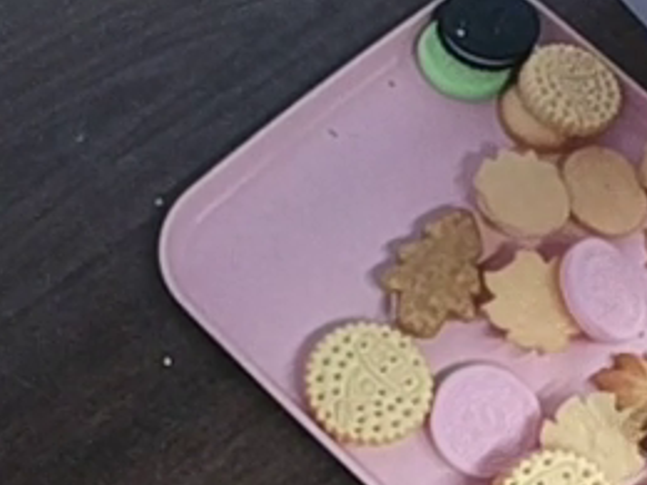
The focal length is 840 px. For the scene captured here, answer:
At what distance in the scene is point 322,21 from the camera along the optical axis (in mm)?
390

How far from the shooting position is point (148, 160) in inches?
13.97

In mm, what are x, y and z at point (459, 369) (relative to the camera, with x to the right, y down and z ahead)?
(52, 48, 315)

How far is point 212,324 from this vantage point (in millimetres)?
320

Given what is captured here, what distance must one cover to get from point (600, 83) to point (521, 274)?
0.11 meters

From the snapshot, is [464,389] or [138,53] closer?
[464,389]

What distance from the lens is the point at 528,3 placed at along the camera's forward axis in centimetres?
37.6

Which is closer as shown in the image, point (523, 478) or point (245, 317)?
point (523, 478)

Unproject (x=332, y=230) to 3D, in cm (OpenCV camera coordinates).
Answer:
(0.4, -0.5, 34.2)

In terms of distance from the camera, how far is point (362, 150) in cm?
35.9

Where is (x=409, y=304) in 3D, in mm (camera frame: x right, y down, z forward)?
(33, 24, 319)

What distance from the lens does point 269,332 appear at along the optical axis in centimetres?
32.3

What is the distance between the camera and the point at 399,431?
11.72 inches

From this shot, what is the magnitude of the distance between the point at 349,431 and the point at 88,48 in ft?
0.70

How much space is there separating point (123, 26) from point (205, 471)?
0.688ft

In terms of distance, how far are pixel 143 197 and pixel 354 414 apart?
0.13 m

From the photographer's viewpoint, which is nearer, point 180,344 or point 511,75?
point 180,344

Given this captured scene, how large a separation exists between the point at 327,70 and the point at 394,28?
0.135 ft

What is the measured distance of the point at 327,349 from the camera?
1.019 ft

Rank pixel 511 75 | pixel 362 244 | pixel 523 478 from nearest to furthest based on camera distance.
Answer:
pixel 523 478 → pixel 362 244 → pixel 511 75

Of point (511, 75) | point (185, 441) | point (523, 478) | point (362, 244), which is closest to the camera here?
point (523, 478)

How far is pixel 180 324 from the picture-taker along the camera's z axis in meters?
0.33

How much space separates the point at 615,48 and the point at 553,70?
5.9 cm
